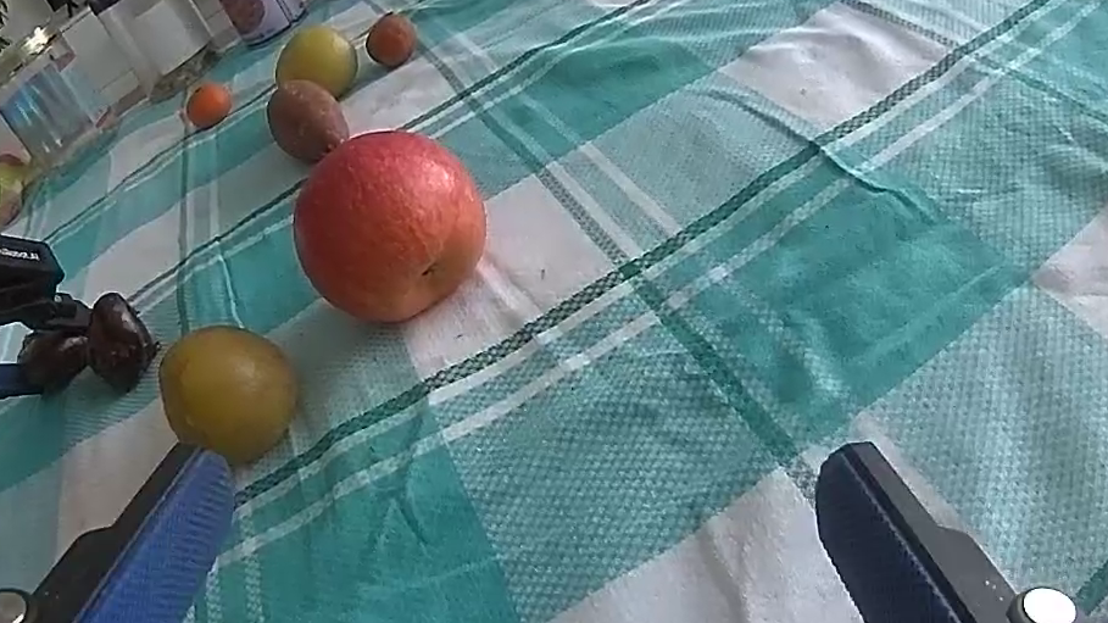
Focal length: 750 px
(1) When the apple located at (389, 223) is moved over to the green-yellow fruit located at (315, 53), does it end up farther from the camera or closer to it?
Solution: Farther
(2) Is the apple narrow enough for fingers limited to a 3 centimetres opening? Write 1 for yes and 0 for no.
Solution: 0
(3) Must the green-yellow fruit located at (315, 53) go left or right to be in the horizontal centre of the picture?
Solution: Right
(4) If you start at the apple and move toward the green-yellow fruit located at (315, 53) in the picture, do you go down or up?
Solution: Up
